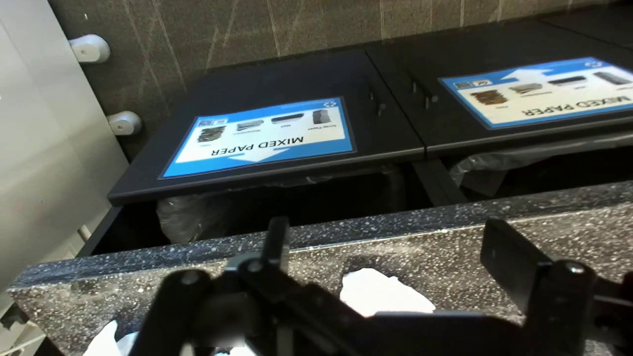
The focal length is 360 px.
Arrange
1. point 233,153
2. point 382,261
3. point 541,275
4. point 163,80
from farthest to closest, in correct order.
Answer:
point 163,80 → point 233,153 → point 382,261 → point 541,275

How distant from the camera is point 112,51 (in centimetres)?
105.1

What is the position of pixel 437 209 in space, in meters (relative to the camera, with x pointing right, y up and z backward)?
(0.119, -0.029, -0.361)

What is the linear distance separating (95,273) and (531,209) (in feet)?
1.394

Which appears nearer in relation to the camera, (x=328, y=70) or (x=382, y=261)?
(x=382, y=261)

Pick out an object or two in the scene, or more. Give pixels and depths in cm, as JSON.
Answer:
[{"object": "white wad", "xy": [381, 294], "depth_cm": 35.2}]

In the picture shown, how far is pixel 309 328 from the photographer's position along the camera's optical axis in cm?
8.4

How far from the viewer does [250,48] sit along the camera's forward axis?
3.481 feet

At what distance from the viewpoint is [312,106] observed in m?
0.671

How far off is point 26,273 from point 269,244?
0.378m

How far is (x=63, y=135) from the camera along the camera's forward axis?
92.4 centimetres

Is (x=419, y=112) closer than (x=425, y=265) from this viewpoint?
No

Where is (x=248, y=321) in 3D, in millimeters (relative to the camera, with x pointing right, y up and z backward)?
(-22, -45, -115)

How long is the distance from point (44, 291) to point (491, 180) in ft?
1.875

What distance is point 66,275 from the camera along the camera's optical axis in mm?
363

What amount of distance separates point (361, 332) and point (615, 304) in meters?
0.085

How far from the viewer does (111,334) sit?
38.2cm

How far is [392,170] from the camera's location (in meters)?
0.532
